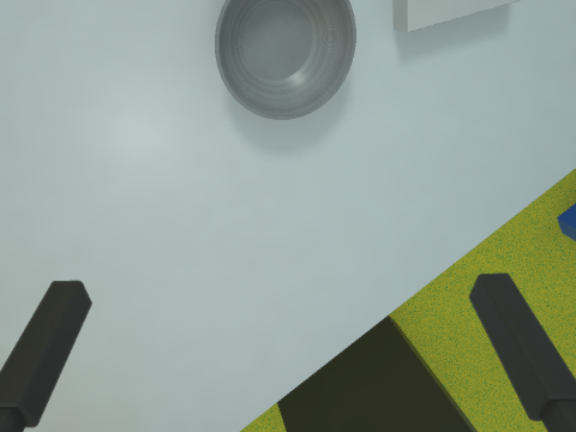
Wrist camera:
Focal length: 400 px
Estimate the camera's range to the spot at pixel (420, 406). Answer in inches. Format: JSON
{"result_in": 57}

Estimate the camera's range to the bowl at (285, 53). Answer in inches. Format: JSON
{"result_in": 13}

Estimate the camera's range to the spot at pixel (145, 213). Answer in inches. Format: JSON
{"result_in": 15}

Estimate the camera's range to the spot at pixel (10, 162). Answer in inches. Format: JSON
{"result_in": 12}

